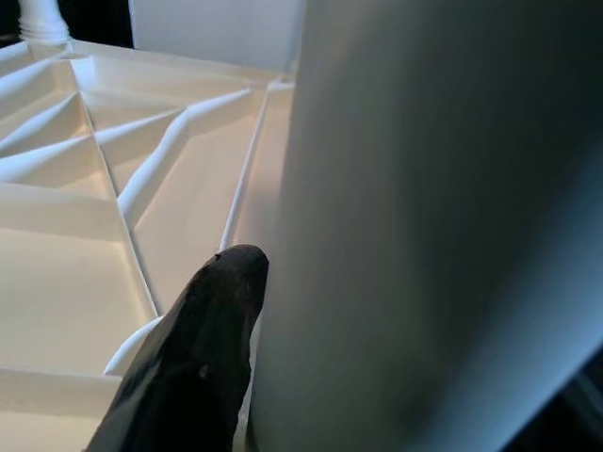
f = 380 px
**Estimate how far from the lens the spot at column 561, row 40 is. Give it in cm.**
approximately 8.4 centimeters

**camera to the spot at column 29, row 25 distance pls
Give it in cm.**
approximately 45.5 centimeters

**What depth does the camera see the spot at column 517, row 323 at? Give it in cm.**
approximately 7.5 centimeters

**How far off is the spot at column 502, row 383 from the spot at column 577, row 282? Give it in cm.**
approximately 2.4 centimeters

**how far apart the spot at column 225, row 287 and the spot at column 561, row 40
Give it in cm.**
approximately 9.0 centimeters

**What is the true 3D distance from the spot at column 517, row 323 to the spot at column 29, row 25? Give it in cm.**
approximately 58.5 centimeters

